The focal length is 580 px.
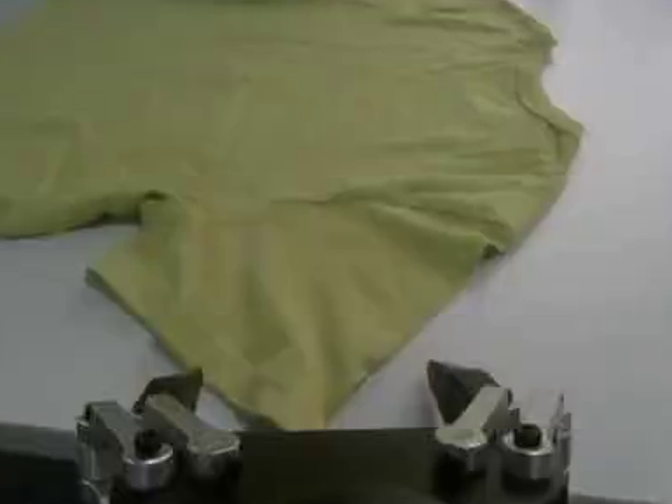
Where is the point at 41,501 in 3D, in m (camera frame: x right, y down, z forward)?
(-0.490, 0.413, 0.922)

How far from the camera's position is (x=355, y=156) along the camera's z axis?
1.144 ft

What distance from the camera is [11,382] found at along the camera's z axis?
9.26 inches

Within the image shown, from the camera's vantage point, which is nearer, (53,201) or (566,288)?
(566,288)

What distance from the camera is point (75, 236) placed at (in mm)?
306

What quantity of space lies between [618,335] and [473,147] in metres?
0.15

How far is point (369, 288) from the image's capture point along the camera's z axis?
26.5 centimetres

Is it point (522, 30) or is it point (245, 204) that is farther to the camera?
point (522, 30)

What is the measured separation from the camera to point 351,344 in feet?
0.78

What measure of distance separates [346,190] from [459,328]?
0.11 metres

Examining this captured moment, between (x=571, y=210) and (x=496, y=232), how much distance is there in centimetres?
4.7

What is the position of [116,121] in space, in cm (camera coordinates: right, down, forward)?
(-15.4, -9.1, 39.6)

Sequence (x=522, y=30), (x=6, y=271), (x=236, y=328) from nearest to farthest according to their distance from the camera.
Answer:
(x=236, y=328) → (x=6, y=271) → (x=522, y=30)

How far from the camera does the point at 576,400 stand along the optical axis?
22.0 cm

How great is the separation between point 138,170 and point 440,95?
0.681 feet

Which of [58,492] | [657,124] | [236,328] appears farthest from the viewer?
[58,492]

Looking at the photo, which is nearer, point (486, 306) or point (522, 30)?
point (486, 306)

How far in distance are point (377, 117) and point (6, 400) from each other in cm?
26.9

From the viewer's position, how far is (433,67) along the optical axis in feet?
1.43

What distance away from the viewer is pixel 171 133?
380mm

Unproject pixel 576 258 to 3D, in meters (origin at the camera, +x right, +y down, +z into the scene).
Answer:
(0.113, 0.003, 0.278)

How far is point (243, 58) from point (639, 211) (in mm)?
313

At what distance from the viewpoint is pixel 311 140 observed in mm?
365
